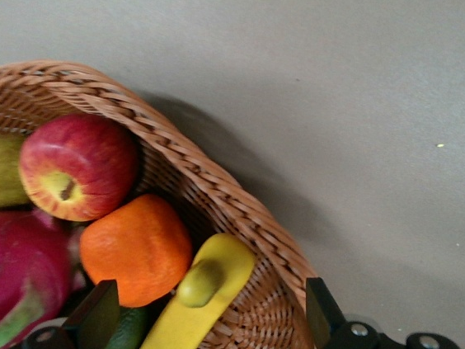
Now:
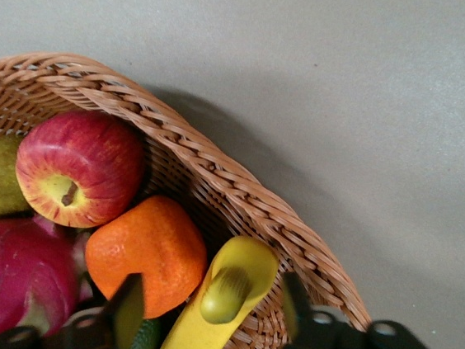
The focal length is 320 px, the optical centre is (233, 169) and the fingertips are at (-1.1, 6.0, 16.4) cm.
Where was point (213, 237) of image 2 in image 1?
[200, 234]
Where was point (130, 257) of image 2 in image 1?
[120, 249]
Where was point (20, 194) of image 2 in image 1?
[21, 188]
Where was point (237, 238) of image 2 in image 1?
[217, 235]
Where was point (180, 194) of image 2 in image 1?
[171, 193]
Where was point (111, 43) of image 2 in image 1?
[112, 51]
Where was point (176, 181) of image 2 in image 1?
[167, 182]
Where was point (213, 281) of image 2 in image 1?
[190, 271]
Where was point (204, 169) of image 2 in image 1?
[189, 171]
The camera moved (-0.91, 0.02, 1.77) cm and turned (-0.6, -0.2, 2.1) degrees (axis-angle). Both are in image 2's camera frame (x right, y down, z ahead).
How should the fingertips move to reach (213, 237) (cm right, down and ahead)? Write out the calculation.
Same point in image 1: (200, 234)
Lens distortion: small
With the camera's turn undone = (200, 234) rotated by (0.6, 0.2, -2.1) degrees = (204, 232)
Parallax in x = 204 - 213 = -9 px, too small to triangulate
Estimated depth: about 22.8 cm
Right of the camera = (x - centre x) * depth / focal length = (213 - 233) * 22.8 / 320 = -1.4 cm
Down from the camera = (y - centre y) * depth / focal length = (237 - 169) * 22.8 / 320 = 4.8 cm
Offset = (right, down, depth) - fingertips = (-1.4, 4.8, 22.8) - (-1.1, 6.0, 16.4) = (-0.3, -1.2, 6.4) cm
If I closed now, would that point be between the fingertips? no
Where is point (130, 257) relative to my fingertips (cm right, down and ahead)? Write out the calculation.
Same point in image 1: (120, 249)
Lens distortion: small
With the camera's turn undone = (120, 249) rotated by (0.6, 0.2, -2.1) degrees = (124, 249)
Parallax in y = 249 - 257 = -8 px, too small to triangulate
Estimated depth: about 17.7 cm
Right of the camera = (x - centre x) * depth / focal length = (130 - 233) * 17.7 / 320 = -5.7 cm
Down from the camera = (y - centre y) * depth / focal length = (257 - 169) * 17.7 / 320 = 4.9 cm
Offset = (right, down, depth) - fingertips = (-5.7, 4.9, 17.7) - (-1.1, 6.0, 16.4) = (-4.6, -1.1, 1.3) cm
If I closed now, would that point be between the fingertips? maybe
